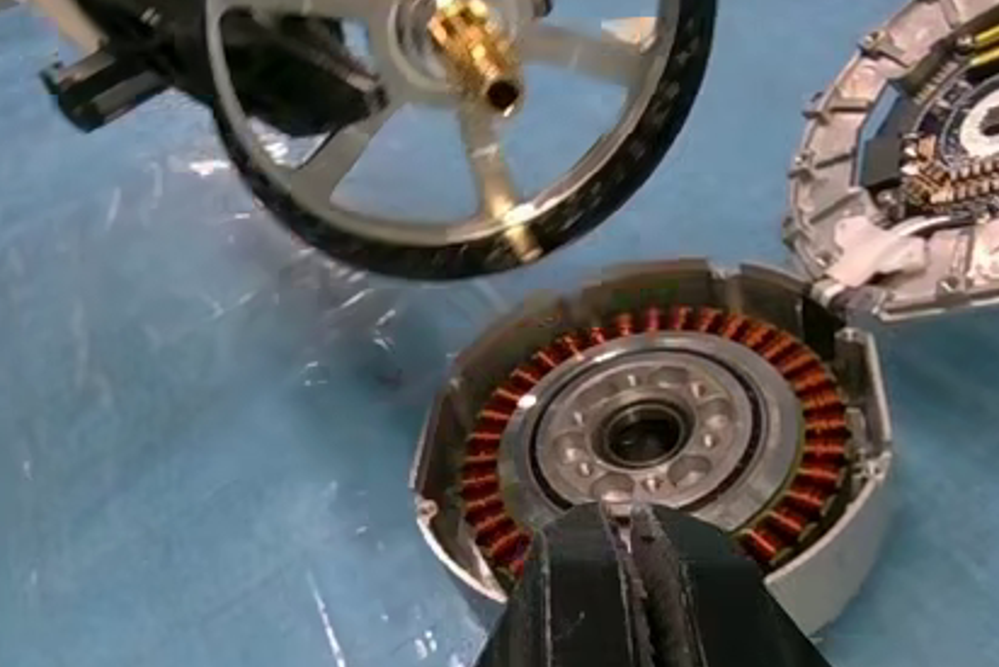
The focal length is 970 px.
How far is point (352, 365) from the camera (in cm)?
28.3
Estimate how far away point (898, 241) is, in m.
0.187
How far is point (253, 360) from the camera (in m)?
0.301
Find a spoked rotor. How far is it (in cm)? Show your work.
Pixel: (457, 20)
Endpoints: (209, 70), (704, 70)
Span in pixels = 704 − 209 = 495 px
Physical span ≈ 8.3 cm
Depth = focal length × physical span / span in pixels = 970 × 8.3 / 495 = 16.3 cm
